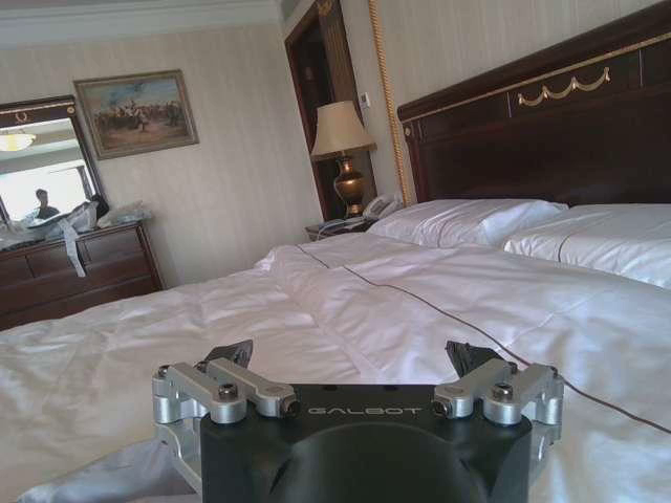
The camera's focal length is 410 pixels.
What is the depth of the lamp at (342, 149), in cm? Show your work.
Actual span ≈ 58.2 cm
Edges: (319, 107), (363, 187)
Apparent span = sqrt((363 - 319)^2 + (187 - 107)^2) = 91 px
Depth = focal length * actual span / apparent span = 410 * 58.2 / 91 = 262.2 cm
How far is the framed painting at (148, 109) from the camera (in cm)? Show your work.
Actual span ≈ 80.7 cm
Edges: (86, 120), (188, 103)
Apparent span = sqrt((188 - 86)^2 + (120 - 103)^2) = 103 px
Depth = focal length * actual span / apparent span = 410 * 80.7 / 103 = 321.2 cm
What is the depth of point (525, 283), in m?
0.772
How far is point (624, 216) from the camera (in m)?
1.081
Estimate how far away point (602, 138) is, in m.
1.304
